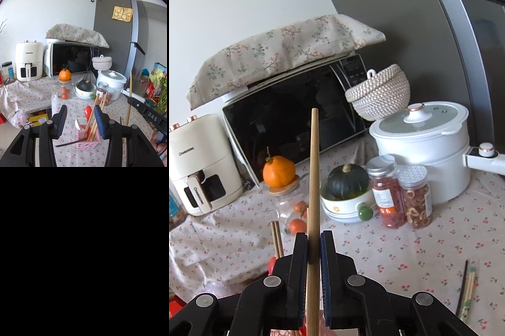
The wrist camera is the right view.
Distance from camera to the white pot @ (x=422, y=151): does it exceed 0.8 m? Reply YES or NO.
NO
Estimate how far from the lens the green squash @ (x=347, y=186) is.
0.500 m
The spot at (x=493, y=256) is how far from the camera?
0.285 m
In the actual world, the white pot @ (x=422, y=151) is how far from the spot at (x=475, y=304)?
0.287 m
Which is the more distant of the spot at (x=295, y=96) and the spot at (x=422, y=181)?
the spot at (x=295, y=96)
